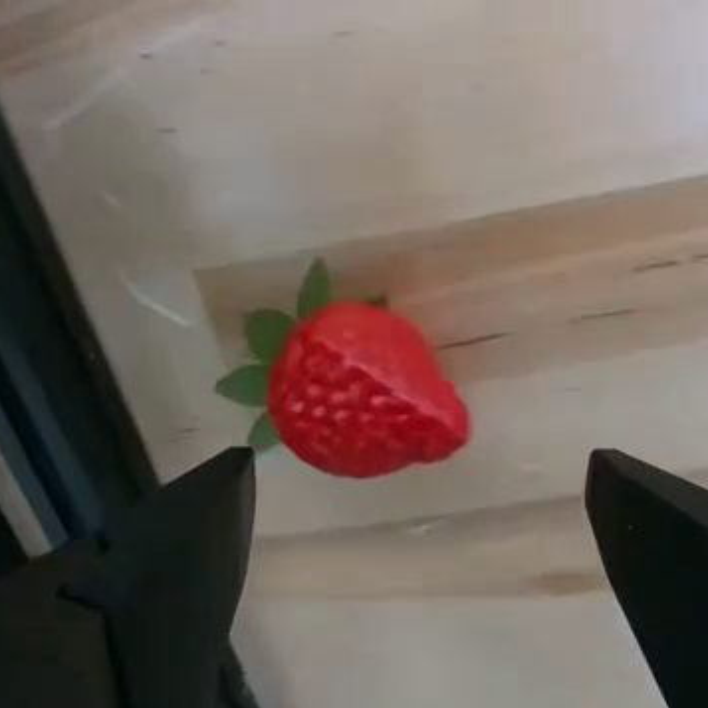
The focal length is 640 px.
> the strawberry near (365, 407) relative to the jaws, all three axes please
left: 0.010 metres / up: 0.011 metres / forward: 0.003 metres
